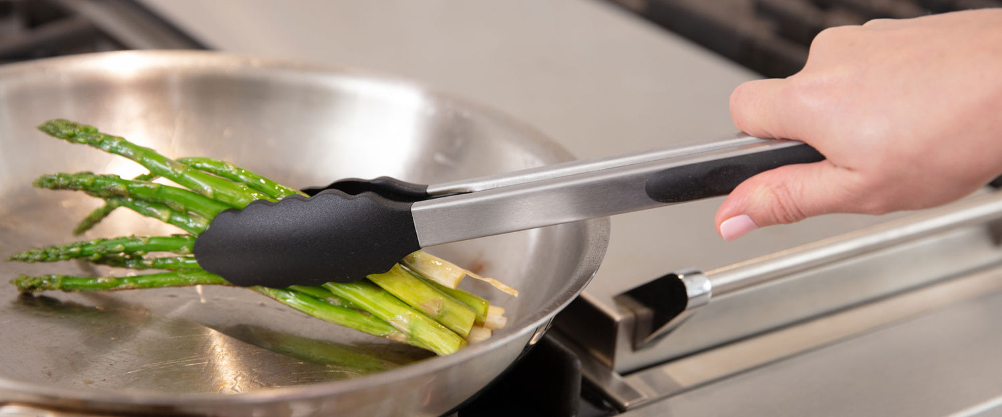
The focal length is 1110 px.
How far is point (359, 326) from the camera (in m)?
0.45
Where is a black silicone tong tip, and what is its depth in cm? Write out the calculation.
Location: (308, 240)
Endpoints: (194, 250), (413, 228)
Span in the image = √((413 - 194)² + (250 - 228)²) = 220 px
Real span ≈ 8.4 cm
Depth = focal length · real span / span in the image = 1110 · 8.4 / 220 = 42.4 cm
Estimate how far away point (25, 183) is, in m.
0.53
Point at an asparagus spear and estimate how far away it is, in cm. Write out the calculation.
Location: (200, 216)
Endpoints: (40, 180), (481, 336)
Span in the image = √((481 - 40)² + (336 - 180)²) = 468 px
Real span ≈ 19.7 cm
Depth = focal length · real span / span in the image = 1110 · 19.7 / 468 = 46.7 cm
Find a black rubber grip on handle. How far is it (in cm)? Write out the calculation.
Location: (723, 173)
Endpoints: (646, 191), (817, 151)
Span in the image = √((817 - 646)² + (191 - 151)²) = 176 px
Real span ≈ 6.3 cm
Depth = focal length · real span / span in the image = 1110 · 6.3 / 176 = 39.7 cm
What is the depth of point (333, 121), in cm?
56.4
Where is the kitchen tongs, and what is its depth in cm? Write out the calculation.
Location: (465, 209)
Endpoints: (194, 254), (815, 154)
Span in the image = √((815 - 194)² + (254 - 154)²) = 629 px
Real span ≈ 23.5 cm
Depth = focal length · real span / span in the image = 1110 · 23.5 / 629 = 41.5 cm
